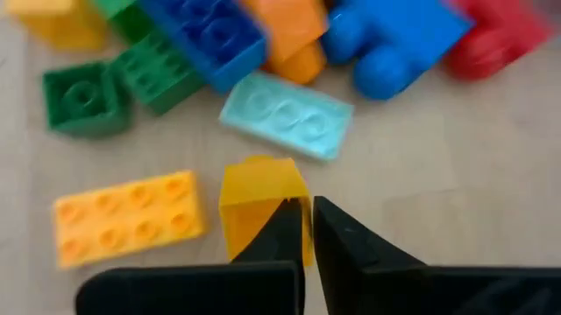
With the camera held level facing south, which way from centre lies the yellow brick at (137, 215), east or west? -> East.
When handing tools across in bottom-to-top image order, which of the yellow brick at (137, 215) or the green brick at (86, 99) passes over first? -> The yellow brick.
